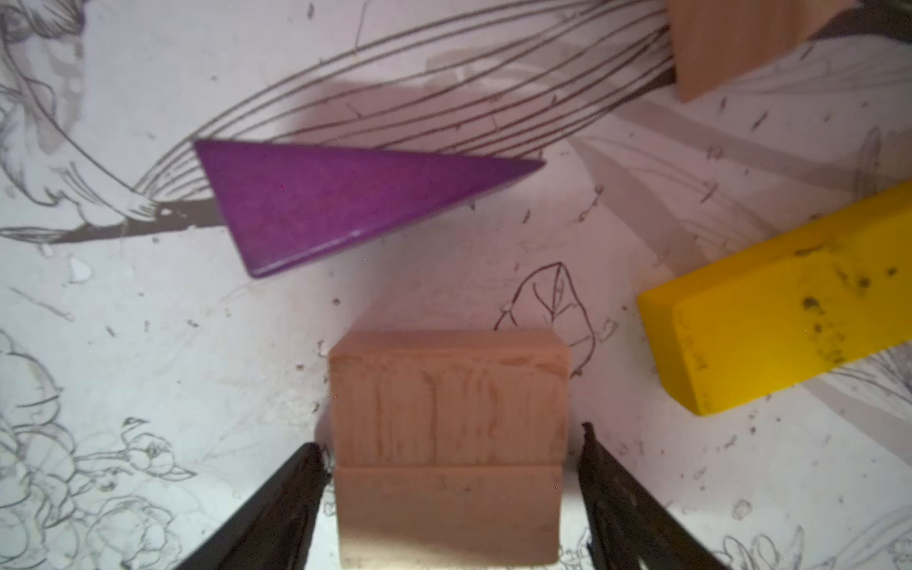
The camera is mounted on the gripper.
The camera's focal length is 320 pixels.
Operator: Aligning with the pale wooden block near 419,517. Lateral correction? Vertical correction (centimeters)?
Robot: About 0.8 cm to the left and 0.3 cm down.
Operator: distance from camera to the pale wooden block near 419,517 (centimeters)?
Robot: Somewhere near 8.5 cm.
